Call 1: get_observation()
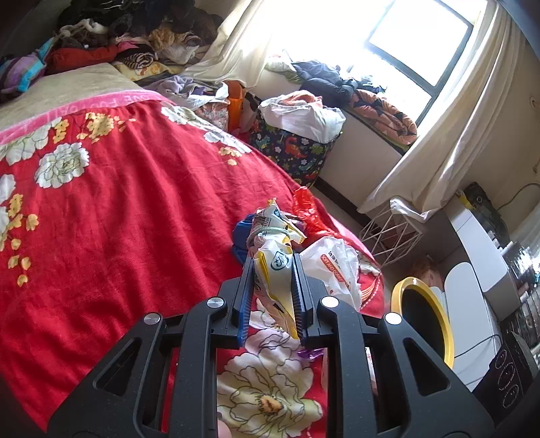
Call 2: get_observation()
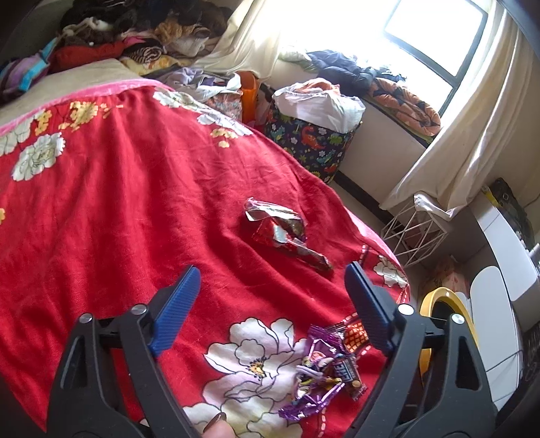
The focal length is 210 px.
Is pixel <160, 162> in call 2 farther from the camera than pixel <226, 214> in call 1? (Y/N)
N
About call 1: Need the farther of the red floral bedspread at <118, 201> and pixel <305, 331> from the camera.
The red floral bedspread at <118, 201>
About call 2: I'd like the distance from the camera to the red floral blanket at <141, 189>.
19cm
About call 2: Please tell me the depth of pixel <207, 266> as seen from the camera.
17cm
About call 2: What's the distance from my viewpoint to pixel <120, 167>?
17cm
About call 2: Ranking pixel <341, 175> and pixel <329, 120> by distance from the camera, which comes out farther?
Pixel <341, 175>
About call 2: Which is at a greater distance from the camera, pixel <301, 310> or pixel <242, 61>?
Pixel <242, 61>
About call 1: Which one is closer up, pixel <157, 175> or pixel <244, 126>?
Pixel <157, 175>
